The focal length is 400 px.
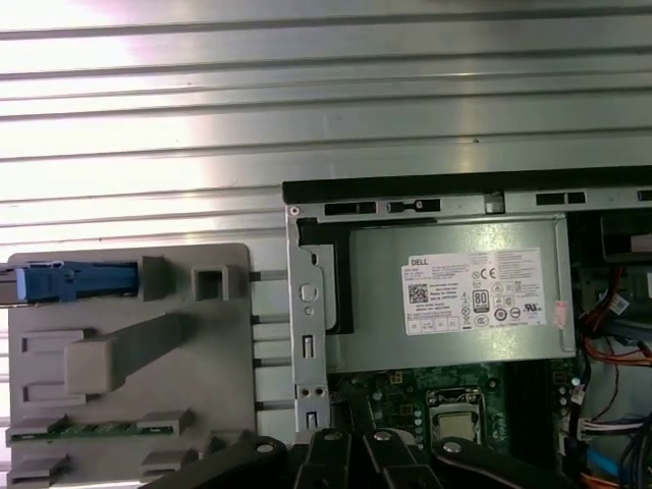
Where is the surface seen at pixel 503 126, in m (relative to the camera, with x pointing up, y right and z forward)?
(0.118, 0.170, 0.385)

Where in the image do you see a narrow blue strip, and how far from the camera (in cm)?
(77,282), 25.1 cm

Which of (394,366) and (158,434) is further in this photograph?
(158,434)

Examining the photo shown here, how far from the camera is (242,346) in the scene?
0.365m

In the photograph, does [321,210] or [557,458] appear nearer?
[321,210]

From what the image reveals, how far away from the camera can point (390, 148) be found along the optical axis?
1.250 ft

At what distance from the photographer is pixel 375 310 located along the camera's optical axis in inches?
8.50

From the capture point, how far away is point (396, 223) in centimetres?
21.6

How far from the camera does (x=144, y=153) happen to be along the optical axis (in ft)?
1.230

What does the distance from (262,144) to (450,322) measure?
0.812 ft

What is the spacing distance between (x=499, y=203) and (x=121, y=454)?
375 millimetres

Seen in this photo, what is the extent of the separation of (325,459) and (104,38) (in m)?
0.432

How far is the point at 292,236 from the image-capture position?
0.204m

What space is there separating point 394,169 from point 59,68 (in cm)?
33.0

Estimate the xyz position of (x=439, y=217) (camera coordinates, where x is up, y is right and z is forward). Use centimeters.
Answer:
(1.7, 5.9, 21.0)

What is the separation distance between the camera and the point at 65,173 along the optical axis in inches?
14.68

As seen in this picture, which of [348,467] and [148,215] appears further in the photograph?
[148,215]

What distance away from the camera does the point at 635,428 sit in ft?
0.999
